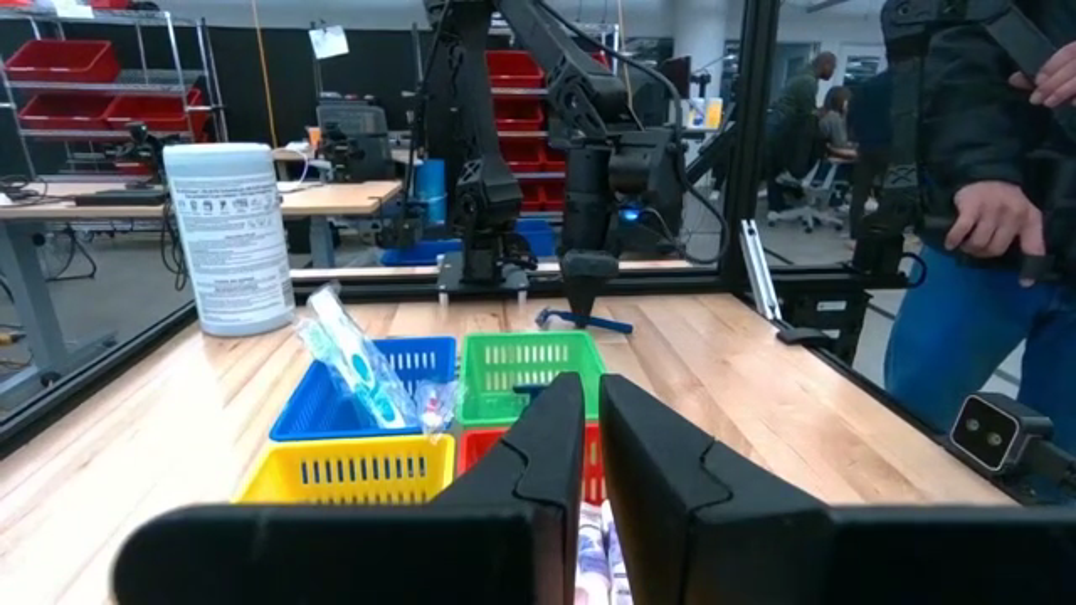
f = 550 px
What's your best estimate of how long the white cylindrical container located at x=222, y=175 is? A rough figure will do. Say it as you would aloud.
Answer:
twenty-one centimetres
So which is further, the blue basket located at x=320, y=417 or the white cylindrical container located at x=222, y=175?
Answer:
the white cylindrical container
